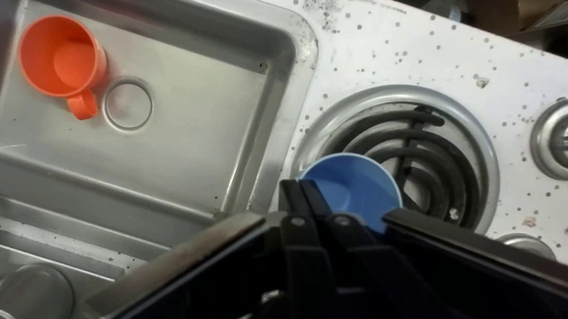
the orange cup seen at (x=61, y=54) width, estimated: 61 millimetres
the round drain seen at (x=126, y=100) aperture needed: 42 millimetres
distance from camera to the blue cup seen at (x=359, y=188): 211 millimetres
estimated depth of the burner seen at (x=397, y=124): 246 millimetres
